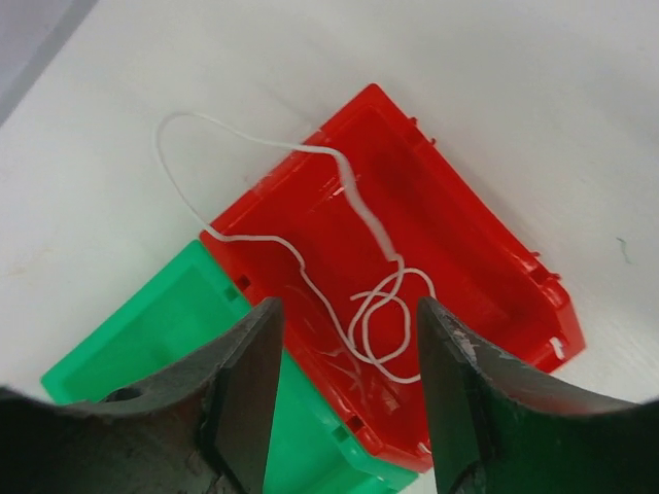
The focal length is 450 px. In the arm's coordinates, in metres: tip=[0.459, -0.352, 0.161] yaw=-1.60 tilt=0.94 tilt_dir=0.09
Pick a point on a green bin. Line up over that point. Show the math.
Green bin: at (310, 448)
Going straight down, the gripper lands at: (385, 287)
Offset right in the image ≈ -0.052 m
Offset up in the image ≈ -0.107 m
Image right, in the arm's axes = (cos(yaw), sin(yaw)) = (cos(-1.60), sin(-1.60)) = (-0.029, -1.000)
Image up, in the arm's axes = (-sin(yaw), cos(yaw)) = (1.000, -0.029)
Move = offset right × image right + offset up × image up = -0.052 × (-0.029, -1.000) + (-0.107) × (1.000, -0.029) = (-0.105, 0.055) m
Target = tip + move = (0.459, -0.352) + (-0.105, 0.055) = (0.354, -0.297) m
Length of the move = √((-0.105)² + 0.055²) = 0.119 m
Lined up to begin with (within 0.02 m)? 0.119 ≥ 0.02, so no
